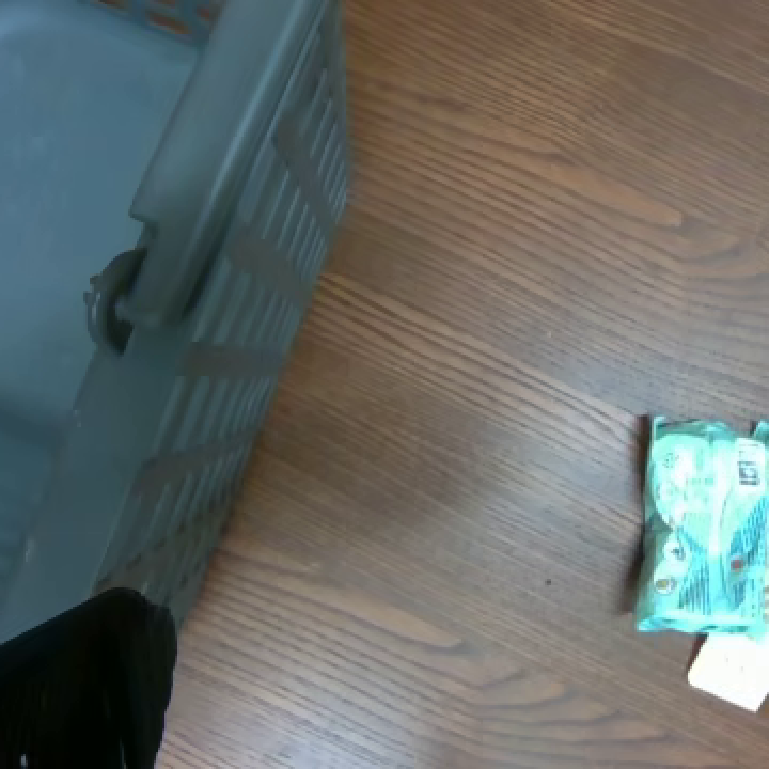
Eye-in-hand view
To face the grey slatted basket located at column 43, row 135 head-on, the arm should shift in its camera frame up.
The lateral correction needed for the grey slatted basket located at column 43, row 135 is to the left.
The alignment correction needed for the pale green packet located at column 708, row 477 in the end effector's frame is 125 mm right and 144 mm down.
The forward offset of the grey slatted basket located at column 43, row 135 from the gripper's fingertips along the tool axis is 343 mm.
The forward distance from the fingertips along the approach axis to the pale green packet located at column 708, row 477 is 256 mm.
